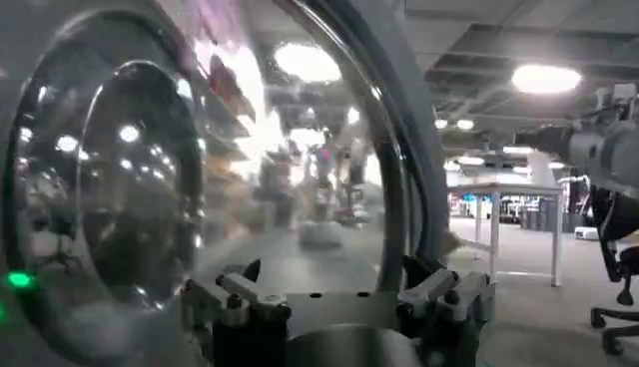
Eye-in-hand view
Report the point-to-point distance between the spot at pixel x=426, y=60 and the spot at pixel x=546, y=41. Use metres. I'd say 2.40 m.
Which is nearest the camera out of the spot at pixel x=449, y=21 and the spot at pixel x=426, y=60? The spot at pixel x=449, y=21 is in front.
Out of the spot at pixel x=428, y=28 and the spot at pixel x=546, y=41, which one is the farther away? Looks like the spot at pixel x=546, y=41.
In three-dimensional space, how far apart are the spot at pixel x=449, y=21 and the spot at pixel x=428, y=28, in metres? That's roughly 0.35 m.
